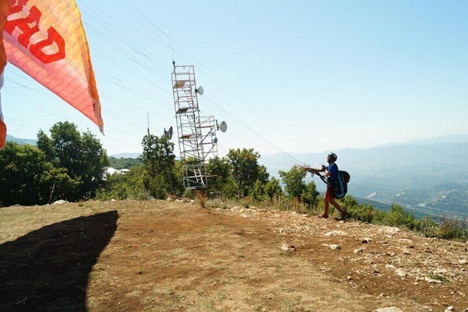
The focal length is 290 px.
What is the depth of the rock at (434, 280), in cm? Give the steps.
Opposite edges: (424, 278), (441, 283)
Actual size: about 27.0 cm
Apparent size = sqrt((441 - 424)^2 + (283 - 278)^2) = 18 px
Distance = focal length * actual size / apparent size = 290 * 27.0 / 18 = 435.0 cm
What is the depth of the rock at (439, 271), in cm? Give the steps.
Opposite edges: (432, 271), (447, 271)
Actual size: about 24.2 cm
Apparent size = 447 - 432 = 15 px
Distance = focal length * actual size / apparent size = 290 * 24.2 / 15 = 467.9 cm
